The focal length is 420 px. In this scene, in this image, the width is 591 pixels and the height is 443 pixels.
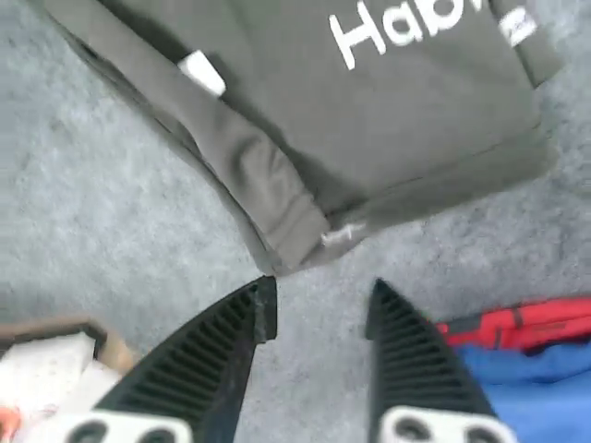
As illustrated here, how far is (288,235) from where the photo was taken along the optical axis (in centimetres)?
22.2

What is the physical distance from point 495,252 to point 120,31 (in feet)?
0.69

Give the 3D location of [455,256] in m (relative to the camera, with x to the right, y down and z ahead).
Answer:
(0.082, 0.019, 0.228)

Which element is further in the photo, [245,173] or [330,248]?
[330,248]

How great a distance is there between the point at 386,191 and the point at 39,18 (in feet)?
0.57

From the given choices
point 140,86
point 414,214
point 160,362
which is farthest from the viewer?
point 414,214

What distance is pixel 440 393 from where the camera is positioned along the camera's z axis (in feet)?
0.27

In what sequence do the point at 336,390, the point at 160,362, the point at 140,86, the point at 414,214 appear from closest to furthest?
the point at 160,362, the point at 140,86, the point at 414,214, the point at 336,390

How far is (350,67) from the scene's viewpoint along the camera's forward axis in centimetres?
18.4

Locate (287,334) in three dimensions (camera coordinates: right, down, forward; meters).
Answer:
(-0.010, 0.068, 0.251)

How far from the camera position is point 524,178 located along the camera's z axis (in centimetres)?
20.5

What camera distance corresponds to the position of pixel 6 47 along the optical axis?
185mm

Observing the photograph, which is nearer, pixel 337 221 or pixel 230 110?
pixel 230 110

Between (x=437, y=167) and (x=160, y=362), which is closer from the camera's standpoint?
(x=160, y=362)

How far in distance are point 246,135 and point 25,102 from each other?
0.345ft

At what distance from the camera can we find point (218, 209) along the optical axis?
21.7 centimetres

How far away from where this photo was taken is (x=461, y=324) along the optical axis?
24.3 cm

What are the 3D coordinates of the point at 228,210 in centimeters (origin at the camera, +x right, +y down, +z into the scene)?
(-4.0, -0.6, 21.7)

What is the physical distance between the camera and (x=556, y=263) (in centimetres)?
22.9

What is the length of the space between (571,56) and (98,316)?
10.98 inches

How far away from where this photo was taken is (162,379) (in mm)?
86

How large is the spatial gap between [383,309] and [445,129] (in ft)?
0.37

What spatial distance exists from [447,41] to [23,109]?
0.644ft
